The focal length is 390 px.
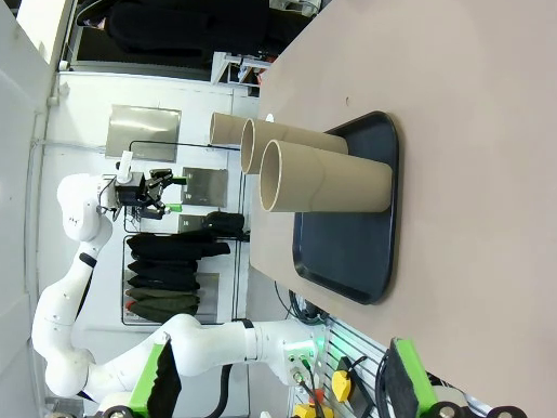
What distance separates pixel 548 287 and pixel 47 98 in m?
4.678

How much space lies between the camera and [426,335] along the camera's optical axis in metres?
0.401

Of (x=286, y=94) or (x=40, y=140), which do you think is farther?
(x=40, y=140)

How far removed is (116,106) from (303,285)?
398.3 centimetres

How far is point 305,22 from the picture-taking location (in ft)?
8.246

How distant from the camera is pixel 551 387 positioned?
235mm

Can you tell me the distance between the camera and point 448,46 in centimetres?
39.1

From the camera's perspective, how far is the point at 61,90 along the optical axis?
3891 millimetres

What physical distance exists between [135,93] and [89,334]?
2.746m

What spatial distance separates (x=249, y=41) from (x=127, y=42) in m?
0.810

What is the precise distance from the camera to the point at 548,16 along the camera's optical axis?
25.4 cm

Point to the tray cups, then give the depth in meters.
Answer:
(329,184), 0.450 meters

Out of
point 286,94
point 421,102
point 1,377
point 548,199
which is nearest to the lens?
point 548,199

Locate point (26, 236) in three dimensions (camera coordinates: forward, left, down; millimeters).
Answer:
(3503, 2626, 244)

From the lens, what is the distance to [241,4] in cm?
221.2

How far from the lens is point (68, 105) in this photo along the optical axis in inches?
154.12

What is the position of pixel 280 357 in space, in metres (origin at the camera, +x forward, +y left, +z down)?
(0.957, -0.006, 0.380)

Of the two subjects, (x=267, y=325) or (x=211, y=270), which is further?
(x=211, y=270)
